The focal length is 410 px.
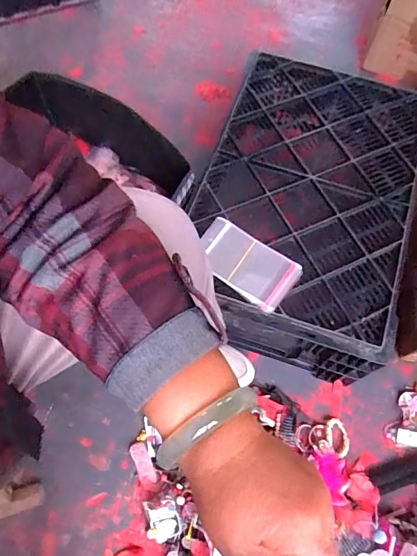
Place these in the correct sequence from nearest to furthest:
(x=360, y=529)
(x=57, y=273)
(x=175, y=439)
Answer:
(x=175, y=439) < (x=57, y=273) < (x=360, y=529)

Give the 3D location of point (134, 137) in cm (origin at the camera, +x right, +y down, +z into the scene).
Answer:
(-14.4, -26.7, 83.3)

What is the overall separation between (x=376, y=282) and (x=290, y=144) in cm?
31.7

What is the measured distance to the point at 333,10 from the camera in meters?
1.259

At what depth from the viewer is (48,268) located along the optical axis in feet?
0.839

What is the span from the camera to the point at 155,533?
624mm

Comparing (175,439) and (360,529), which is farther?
(360,529)

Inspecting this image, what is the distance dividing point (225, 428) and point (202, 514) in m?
0.048

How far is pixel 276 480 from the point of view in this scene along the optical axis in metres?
0.206

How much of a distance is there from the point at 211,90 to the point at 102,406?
84.9 centimetres

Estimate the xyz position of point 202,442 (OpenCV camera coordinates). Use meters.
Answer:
(-0.004, 0.096, 0.223)

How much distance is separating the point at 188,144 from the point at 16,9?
611 mm

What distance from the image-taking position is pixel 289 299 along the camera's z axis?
647 mm

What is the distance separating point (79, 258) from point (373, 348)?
0.500m

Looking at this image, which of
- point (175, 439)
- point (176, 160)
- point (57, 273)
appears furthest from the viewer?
point (176, 160)

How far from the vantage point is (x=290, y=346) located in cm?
70.6

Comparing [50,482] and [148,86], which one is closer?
[50,482]

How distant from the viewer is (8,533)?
24.73 inches

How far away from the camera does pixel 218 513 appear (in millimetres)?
203

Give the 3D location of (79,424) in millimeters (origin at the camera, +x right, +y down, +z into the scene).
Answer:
(-239, 274, 720)

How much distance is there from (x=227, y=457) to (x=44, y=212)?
0.608 feet

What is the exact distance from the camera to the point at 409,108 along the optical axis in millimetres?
837

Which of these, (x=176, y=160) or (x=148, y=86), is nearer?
(x=176, y=160)
